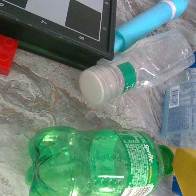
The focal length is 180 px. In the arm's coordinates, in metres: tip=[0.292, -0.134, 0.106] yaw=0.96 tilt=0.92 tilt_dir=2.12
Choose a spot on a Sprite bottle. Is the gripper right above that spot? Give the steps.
Sprite bottle: at (115, 158)
Going straight down, the gripper lands at: (57, 159)
Error right in the image ≈ 0.045 m
Error up in the image ≈ 0.002 m
Image right, in the arm's axes = (cos(yaw), sin(yaw)) = (cos(0.96), sin(0.96)) = (0.574, 0.819)
Image up, in the arm's axes = (-sin(yaw), cos(yaw)) = (-0.819, 0.574)
Move = error right · image right + error up · image up = 0.045 · (0.574, 0.819) + 0.002 · (-0.819, 0.574) = (0.024, 0.038) m
Goal = tip + move = (0.292, -0.134) + (0.024, 0.038) = (0.316, -0.096) m
Length of the move = √(0.024² + 0.038²) = 0.045 m
Lined up (within 0.02 m)? 0.045 ≥ 0.02, so no
